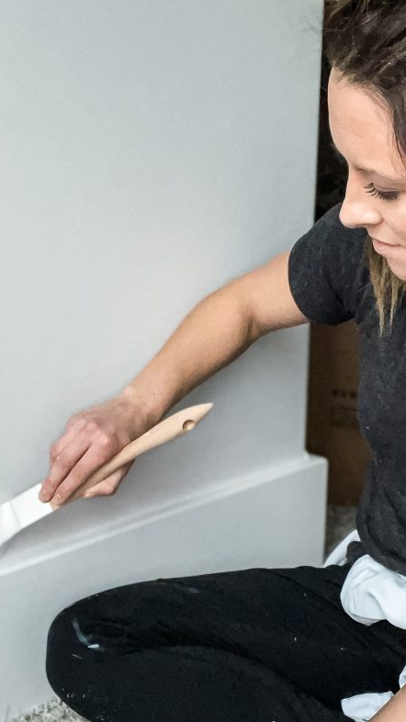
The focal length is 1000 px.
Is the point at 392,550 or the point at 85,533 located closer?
the point at 392,550

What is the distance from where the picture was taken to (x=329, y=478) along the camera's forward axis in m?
1.80

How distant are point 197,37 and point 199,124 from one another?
4.0 inches

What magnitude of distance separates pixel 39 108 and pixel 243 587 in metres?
0.57

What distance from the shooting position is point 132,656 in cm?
106

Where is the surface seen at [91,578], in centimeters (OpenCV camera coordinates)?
(-14, 27, 125)

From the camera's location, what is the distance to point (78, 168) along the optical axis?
3.62 feet

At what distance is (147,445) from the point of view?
1.05 m

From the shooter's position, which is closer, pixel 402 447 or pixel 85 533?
pixel 402 447

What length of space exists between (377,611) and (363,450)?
0.71 meters

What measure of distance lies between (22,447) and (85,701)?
29cm

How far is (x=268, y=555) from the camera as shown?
1.46 metres

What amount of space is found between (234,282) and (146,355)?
0.47ft

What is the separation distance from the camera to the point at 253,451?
1.43 metres

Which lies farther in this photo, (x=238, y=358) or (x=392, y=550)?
(x=238, y=358)

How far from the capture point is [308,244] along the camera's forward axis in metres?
1.11

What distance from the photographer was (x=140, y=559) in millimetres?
1299

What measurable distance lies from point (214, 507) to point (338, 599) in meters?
0.28

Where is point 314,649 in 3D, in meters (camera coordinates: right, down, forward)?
(0.12, 0.31, 1.08)

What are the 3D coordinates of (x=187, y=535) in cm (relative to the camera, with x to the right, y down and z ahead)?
(-2, 23, 135)

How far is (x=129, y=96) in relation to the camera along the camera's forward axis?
44.3 inches
